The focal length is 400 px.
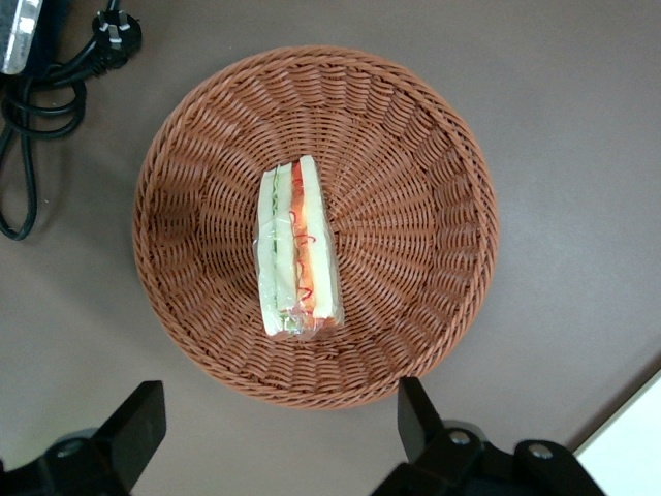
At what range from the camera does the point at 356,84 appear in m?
0.31

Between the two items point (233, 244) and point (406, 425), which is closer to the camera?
point (406, 425)

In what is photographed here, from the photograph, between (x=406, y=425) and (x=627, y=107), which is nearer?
(x=406, y=425)

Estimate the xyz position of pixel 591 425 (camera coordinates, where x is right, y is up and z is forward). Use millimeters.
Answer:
(256, -170, 395)

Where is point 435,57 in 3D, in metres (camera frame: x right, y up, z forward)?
(0.089, 0.171, 0.347)

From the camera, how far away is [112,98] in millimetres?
362

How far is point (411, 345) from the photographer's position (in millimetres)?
343

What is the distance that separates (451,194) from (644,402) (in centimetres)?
28.1

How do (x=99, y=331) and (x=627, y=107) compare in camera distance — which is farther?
(x=99, y=331)

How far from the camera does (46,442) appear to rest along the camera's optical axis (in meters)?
0.42

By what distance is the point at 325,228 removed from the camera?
0.29 m

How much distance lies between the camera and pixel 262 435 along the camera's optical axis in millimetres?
411

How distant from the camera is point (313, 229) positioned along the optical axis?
289 mm

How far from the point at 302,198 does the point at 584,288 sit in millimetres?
278

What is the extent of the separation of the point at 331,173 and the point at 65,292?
28.9 centimetres

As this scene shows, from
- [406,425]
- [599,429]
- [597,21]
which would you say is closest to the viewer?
[406,425]

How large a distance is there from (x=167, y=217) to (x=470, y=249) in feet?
0.83

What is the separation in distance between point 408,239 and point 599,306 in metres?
0.20

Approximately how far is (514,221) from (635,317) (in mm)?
150

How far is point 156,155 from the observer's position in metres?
0.32

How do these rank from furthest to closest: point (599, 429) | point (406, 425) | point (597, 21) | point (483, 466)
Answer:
point (599, 429), point (597, 21), point (406, 425), point (483, 466)

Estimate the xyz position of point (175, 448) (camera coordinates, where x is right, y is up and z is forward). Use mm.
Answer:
(-166, -205, 417)

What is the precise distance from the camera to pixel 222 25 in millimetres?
349
